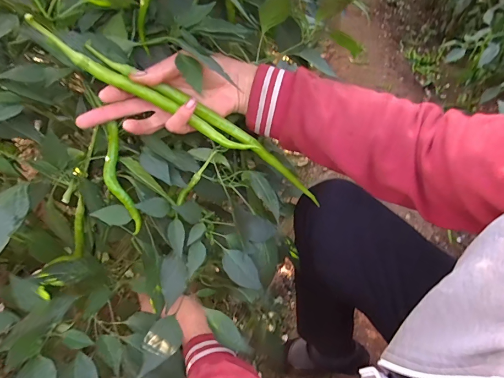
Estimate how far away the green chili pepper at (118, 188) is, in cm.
38.3
